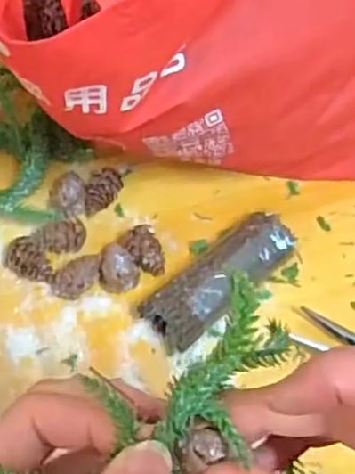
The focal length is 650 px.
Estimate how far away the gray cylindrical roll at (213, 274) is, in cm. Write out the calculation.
Opposite edges: (157, 331), (281, 220)
Real size ~ 10.7 cm
Apparent size = sqrt((281 - 157)**2 + (331 - 220)**2) = 166 px
Distance from the camera = focal length * real size / apparent size = 650 * 10.7 / 166 = 41.9 cm
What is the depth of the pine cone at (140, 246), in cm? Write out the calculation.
Opposite edges: (126, 231), (163, 273)
Real size ~ 3.7 cm
Apparent size = sqrt((163 - 126)**2 + (273 - 231)**2) = 56 px
Distance from the camera = focal length * real size / apparent size = 650 * 3.7 / 56 = 42.9 cm
